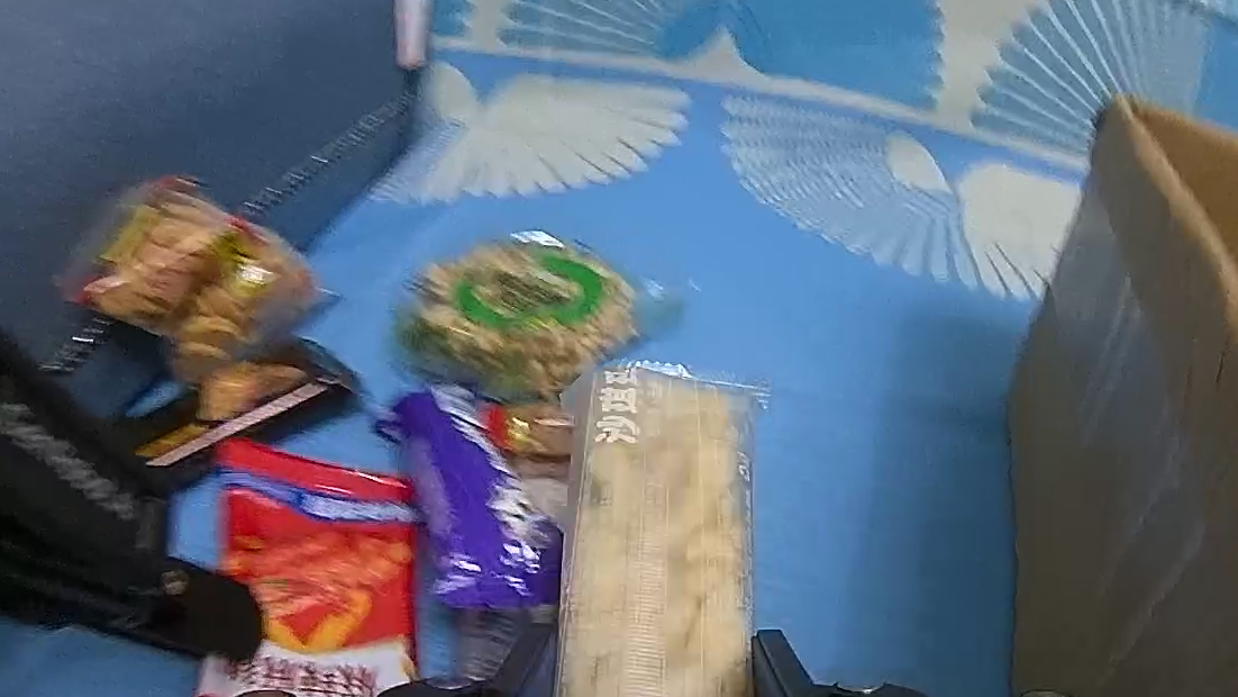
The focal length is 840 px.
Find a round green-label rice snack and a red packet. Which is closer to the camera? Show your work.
Round green-label rice snack: pixel (511, 317), depth ≈ 29.1 cm
Red packet: pixel (318, 536), depth ≈ 22.7 cm
Compare the depths: 22.7 < 29.1
Closer to the camera: red packet
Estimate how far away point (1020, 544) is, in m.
0.248
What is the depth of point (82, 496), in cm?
9.3
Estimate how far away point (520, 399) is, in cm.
28.5
